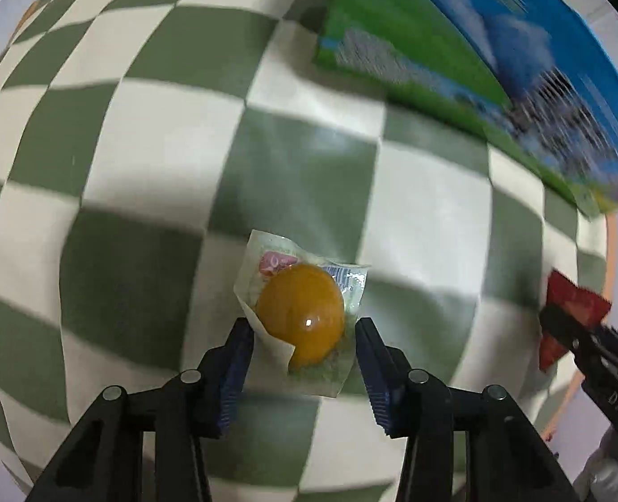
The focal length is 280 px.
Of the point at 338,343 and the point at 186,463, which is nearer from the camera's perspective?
the point at 186,463

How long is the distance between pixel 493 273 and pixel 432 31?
15.8cm

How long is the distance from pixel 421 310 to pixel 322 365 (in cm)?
6.7

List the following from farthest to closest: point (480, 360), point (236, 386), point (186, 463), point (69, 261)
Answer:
point (480, 360) > point (69, 261) > point (236, 386) > point (186, 463)

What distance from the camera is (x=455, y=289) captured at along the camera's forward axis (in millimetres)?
150

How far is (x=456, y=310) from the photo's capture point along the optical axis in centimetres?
14.9

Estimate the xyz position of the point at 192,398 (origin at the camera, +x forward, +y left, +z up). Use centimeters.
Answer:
(6.4, 3.2, -4.1)

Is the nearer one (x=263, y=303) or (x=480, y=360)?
(x=263, y=303)

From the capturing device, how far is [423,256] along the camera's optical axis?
14.7 cm

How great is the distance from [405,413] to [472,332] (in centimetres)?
11.5

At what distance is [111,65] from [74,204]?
9.7 cm

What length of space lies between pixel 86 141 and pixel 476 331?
10.68 inches

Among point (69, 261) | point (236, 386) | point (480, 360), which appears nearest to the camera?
point (236, 386)

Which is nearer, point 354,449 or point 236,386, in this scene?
point 236,386

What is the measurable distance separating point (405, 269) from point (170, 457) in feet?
0.448

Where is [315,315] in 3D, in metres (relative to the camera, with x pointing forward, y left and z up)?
(0.104, -0.003, -0.025)

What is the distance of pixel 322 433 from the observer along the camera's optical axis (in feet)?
0.440

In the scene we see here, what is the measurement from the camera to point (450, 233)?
15.1 centimetres

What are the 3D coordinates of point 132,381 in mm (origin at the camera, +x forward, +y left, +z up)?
(111, 93, -69)

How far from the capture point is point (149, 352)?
11.7 centimetres

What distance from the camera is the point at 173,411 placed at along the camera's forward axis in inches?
2.22

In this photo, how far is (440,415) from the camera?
54 mm

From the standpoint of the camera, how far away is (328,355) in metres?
0.115
